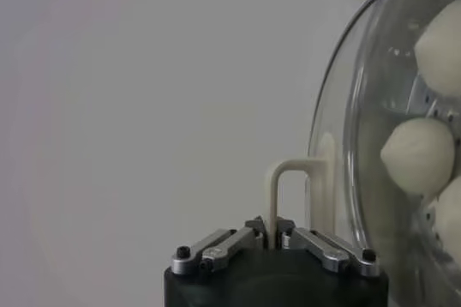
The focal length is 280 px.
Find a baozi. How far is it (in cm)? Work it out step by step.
Position in the image: (420, 156)
Edge pixels: (409, 193), (425, 118)
Apparent size = √((425 − 409)² + (193 − 118)²) = 77 px
Actual size ≈ 7.1 cm
Depth = focal length × actual size / apparent size = 280 × 7.1 / 77 = 25.8 cm
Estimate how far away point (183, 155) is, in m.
0.528
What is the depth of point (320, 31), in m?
0.554
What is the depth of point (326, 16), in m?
0.555
